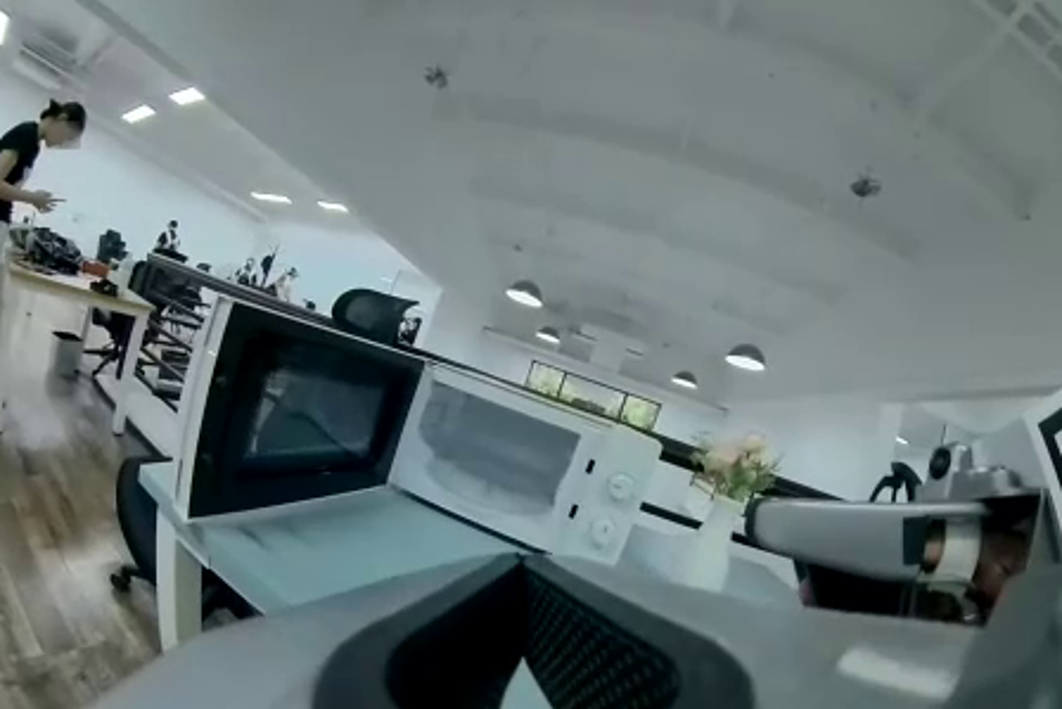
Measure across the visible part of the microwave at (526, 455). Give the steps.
True size ≈ 23.3 cm
Edge pixels: (500, 532), (545, 400)
Apparent size = √((545 - 500)² + (532 - 400)²) = 139 px
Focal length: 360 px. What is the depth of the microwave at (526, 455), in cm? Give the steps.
Depth = focal length × true size / apparent size = 360 × 23.3 / 139 = 60.3 cm
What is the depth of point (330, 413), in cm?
44.6
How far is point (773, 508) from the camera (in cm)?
13.2
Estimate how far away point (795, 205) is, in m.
2.546
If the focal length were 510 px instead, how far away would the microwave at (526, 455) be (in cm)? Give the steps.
Depth = focal length × true size / apparent size = 510 × 23.3 / 139 = 85.5 cm
